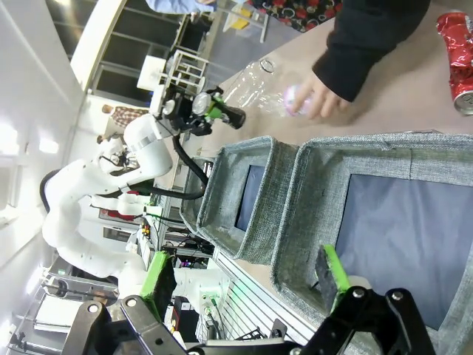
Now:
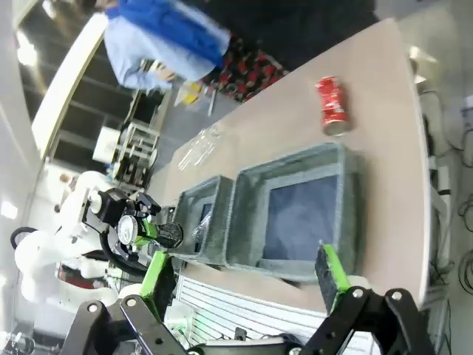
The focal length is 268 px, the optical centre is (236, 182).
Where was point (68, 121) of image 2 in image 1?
[110, 51]
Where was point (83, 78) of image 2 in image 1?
[125, 8]
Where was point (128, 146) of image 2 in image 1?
[175, 74]
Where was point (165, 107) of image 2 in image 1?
[214, 33]
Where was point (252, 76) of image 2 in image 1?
[313, 0]
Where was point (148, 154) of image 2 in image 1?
[196, 81]
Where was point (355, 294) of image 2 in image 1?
on the gripper
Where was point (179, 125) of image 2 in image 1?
[229, 52]
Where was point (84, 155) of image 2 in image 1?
[128, 85]
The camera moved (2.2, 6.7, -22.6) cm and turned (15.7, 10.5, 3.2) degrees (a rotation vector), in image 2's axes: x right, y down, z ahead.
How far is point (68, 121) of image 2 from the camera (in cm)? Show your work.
Same point in image 1: (110, 51)
Lens distortion: too large to triangulate
Depth by eye: about 528.9 cm
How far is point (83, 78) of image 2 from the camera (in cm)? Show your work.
Same point in image 1: (125, 8)
Lens distortion: too large to triangulate
Depth by eye: about 533.2 cm
